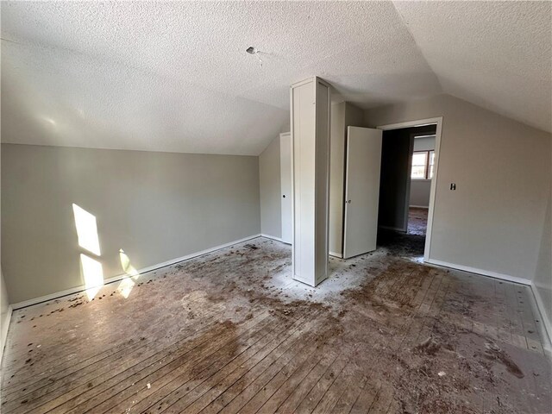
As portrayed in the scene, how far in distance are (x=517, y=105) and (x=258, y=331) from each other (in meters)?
3.11

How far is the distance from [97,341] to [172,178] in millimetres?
2164

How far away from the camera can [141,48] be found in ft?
5.89

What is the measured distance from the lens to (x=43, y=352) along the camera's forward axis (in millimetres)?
1851

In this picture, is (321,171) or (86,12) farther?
(321,171)

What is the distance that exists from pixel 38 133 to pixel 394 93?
4.01m

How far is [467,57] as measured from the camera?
1.54m

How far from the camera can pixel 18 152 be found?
2281mm

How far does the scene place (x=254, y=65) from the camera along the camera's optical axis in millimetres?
2123

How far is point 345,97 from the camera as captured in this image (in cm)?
312

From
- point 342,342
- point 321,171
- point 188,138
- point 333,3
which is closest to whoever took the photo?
point 333,3

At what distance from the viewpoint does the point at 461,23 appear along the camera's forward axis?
3.87 ft

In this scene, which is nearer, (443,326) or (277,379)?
(277,379)

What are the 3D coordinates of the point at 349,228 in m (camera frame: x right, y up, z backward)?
(1.14, -0.33, -3.51)

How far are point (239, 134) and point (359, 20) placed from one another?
8.27 feet

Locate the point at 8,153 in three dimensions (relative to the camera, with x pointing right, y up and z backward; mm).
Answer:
(-2620, 527, -2229)

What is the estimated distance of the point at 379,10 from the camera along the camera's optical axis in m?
1.34

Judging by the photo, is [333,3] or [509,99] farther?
[509,99]

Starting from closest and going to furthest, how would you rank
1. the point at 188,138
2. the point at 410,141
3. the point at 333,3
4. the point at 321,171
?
the point at 333,3 → the point at 321,171 → the point at 188,138 → the point at 410,141

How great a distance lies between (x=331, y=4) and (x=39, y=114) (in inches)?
106

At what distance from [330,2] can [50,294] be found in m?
3.78

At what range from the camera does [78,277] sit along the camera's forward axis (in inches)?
107

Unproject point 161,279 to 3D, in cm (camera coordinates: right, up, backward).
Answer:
(-152, -97, -303)
